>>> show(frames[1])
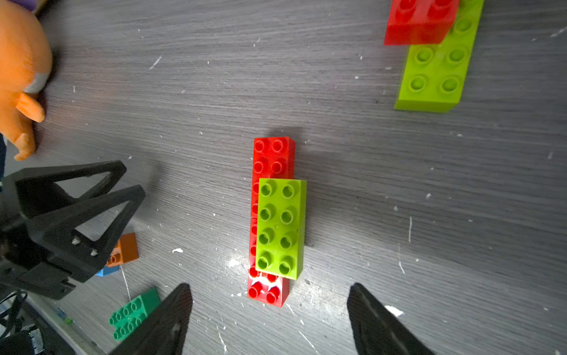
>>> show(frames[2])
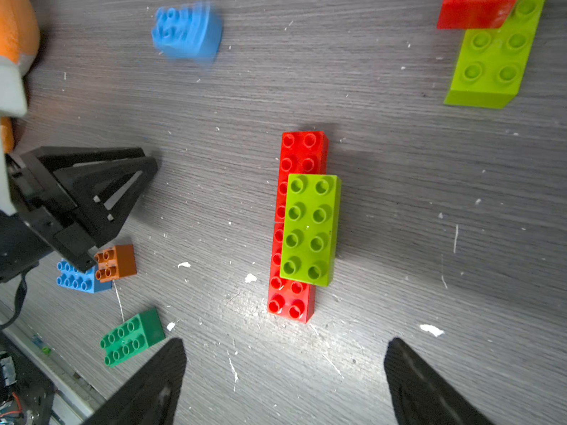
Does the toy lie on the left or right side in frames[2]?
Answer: left
